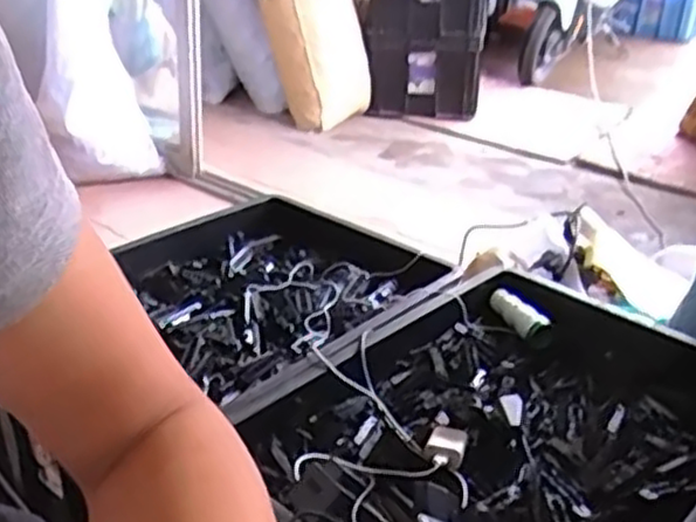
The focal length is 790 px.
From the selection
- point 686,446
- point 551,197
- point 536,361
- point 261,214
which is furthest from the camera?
point 551,197

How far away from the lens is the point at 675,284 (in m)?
1.424

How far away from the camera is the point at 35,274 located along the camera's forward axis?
25.3 cm

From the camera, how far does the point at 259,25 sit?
2.816 metres

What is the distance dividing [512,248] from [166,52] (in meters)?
1.556

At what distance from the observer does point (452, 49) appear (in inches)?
109.21

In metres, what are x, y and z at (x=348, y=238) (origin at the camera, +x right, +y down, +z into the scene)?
(0.000, -0.037, 1.283)

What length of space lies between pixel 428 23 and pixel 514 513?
2.229m

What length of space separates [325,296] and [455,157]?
157.1 centimetres

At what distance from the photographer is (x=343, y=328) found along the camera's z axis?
3.560ft

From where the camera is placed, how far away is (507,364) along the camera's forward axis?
1.046 m

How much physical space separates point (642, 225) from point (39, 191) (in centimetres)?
205.5

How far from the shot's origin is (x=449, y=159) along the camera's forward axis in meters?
2.636

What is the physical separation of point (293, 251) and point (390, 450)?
47.2 cm

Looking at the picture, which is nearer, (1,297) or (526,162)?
(1,297)

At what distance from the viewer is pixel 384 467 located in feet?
2.838

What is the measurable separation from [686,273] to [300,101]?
5.225 feet

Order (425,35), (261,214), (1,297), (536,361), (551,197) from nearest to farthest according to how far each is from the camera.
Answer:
(1,297) < (536,361) < (261,214) < (551,197) < (425,35)

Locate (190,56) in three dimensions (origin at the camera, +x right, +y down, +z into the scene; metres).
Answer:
(-0.427, -0.552, 2.124)

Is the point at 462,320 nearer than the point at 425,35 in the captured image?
Yes

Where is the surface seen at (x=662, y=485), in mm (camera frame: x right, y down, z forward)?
(329, 234, 847)

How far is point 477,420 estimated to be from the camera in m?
0.911

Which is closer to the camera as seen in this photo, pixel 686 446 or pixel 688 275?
pixel 686 446
